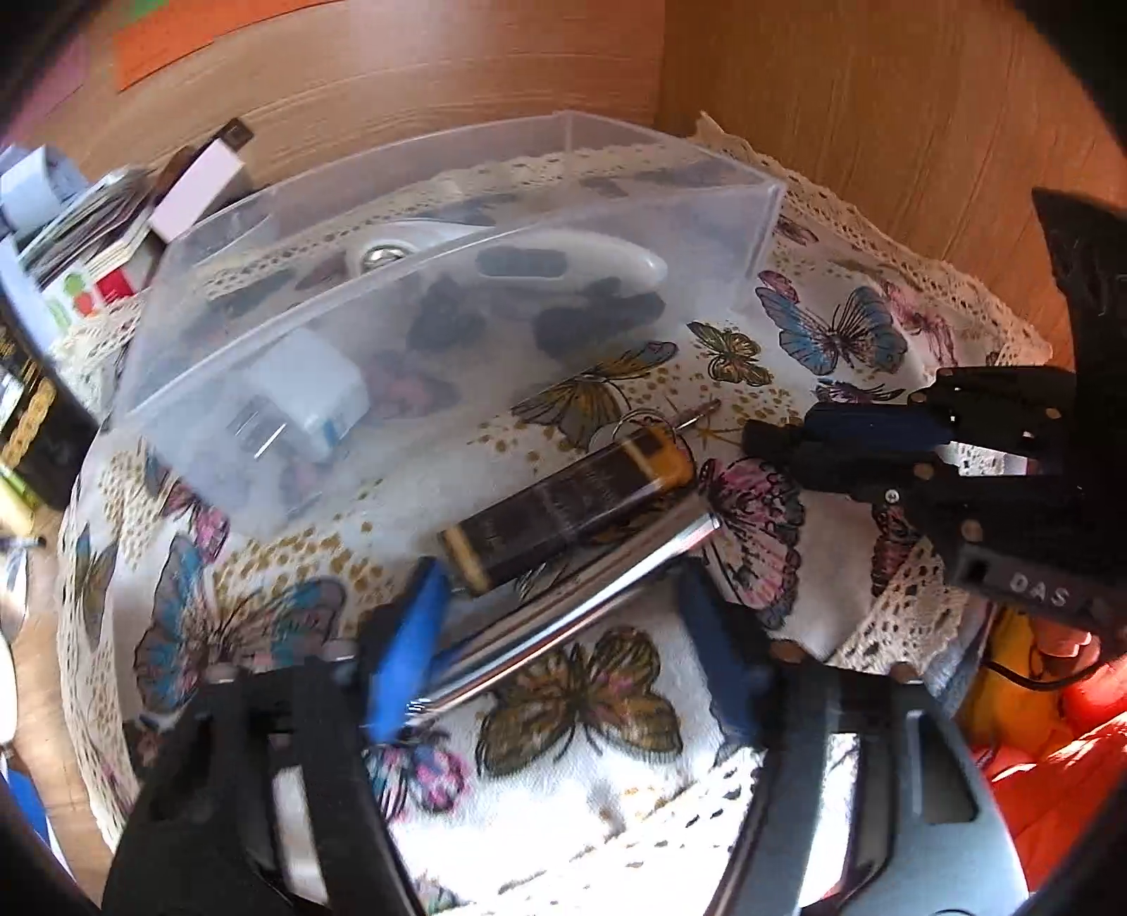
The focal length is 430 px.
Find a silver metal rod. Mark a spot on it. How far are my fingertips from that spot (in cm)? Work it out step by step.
Where the fingertips would meet: at (563, 567), depth ~ 13.1 cm
Silver metal rod: at (608, 583), depth ~ 11.1 cm
Forward = object depth - fingertip depth = 11.1 - 13.1 = -2.0 cm
Right of the fingertips ~ 1.2 cm
Down from the fingertips ~ -0.1 cm
Total distance = sqrt(forward**2 + right**2 + down**2) = sqrt((-2.0)**2 + 1.2**2 + (-0.1)**2) = 2.3 cm
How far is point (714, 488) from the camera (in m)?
0.142
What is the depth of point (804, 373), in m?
0.181
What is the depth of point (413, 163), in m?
0.198
